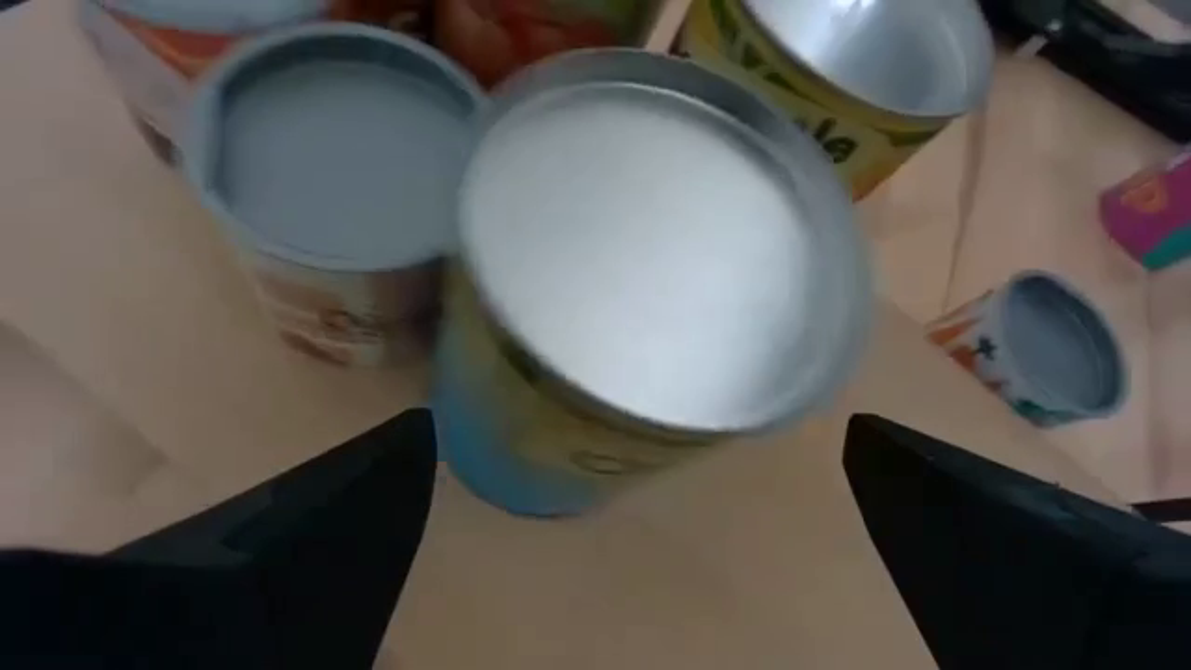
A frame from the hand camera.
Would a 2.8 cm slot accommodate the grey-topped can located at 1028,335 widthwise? No
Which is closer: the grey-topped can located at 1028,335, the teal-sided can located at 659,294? The teal-sided can
